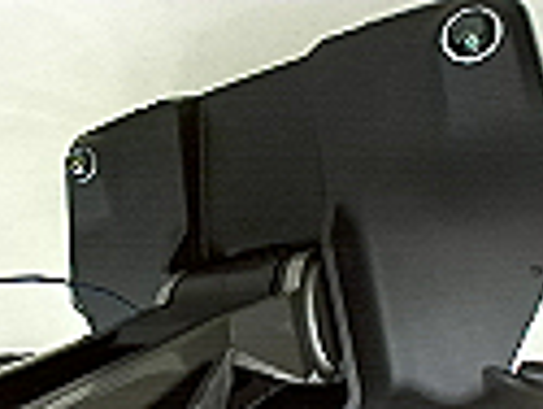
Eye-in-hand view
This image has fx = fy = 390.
<question>Pixel column 262, row 23 vs pixel column 523, row 241: is the first one nearer the camera? Return a boolean.</question>
<answer>False</answer>
<question>Distance between pixel column 484, row 254 and pixel column 162, row 358 please
Give it in metres.</question>
<answer>0.297 m.</answer>
<question>Compute the depth of pixel column 453, row 67 in camera coordinates. Give it in metres.</question>
<answer>0.381 m.</answer>
<question>Check: pixel column 484, row 254 nearer than 0.5 m to camera? Return a boolean.</question>
<answer>True</answer>
<question>Straight-line distance, pixel column 523, row 241 to pixel column 262, row 45? Give it in metres.</question>
<answer>0.607 m.</answer>
<question>Judging from the image, how far is pixel column 106, row 245 from pixel column 453, row 67? Give it in metres.</question>
<answer>0.499 m.</answer>
